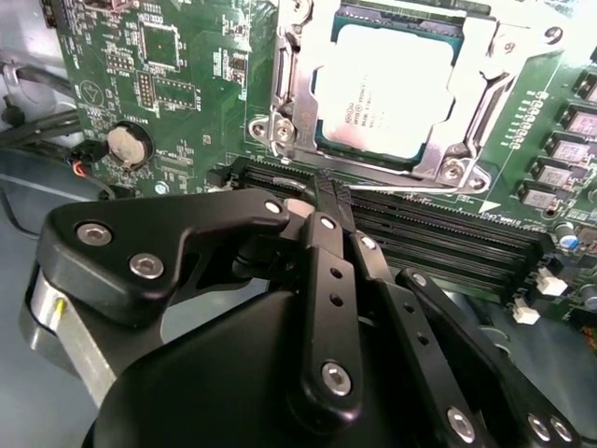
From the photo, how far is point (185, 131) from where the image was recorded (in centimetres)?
17.3

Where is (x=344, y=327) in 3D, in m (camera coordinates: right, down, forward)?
(0.010, 0.021, 0.076)

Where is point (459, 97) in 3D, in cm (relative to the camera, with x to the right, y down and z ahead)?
(5.6, -4.3, 12.7)

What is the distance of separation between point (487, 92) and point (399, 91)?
2.9cm

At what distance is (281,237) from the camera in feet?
0.36

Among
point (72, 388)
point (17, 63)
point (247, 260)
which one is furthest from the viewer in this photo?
point (17, 63)

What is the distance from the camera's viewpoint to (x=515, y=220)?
0.16m

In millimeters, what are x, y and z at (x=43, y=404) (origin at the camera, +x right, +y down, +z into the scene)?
(-88, 63, 127)

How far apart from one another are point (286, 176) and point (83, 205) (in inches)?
3.99

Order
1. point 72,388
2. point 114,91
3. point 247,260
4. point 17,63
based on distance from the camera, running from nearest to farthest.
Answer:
point 247,260 < point 72,388 < point 114,91 < point 17,63

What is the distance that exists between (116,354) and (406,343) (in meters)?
0.06

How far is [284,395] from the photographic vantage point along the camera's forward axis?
0.06m

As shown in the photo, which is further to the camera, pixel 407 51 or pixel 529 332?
pixel 529 332

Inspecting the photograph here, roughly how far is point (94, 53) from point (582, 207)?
0.21 m

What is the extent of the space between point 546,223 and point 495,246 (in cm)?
2.1

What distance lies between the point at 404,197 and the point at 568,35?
0.08 m

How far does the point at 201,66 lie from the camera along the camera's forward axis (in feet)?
0.50

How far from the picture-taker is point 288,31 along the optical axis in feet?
0.43

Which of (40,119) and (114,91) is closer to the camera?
(114,91)

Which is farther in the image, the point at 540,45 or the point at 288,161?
the point at 288,161

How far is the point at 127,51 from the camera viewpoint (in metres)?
0.16

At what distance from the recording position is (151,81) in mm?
162

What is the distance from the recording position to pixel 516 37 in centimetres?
11.5
